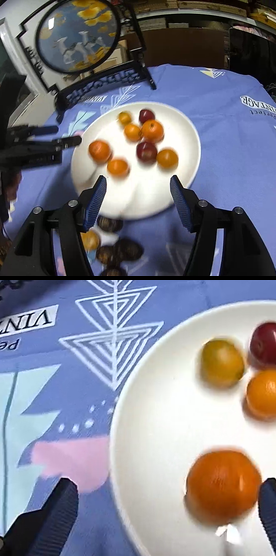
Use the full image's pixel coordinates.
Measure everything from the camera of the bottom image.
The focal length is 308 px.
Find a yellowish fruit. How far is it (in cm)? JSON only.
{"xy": [221, 363], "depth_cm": 22.2}
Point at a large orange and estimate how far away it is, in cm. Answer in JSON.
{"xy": [224, 486], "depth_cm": 16.5}
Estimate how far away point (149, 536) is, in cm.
17.1
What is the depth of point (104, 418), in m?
0.25
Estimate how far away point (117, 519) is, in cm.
20.5
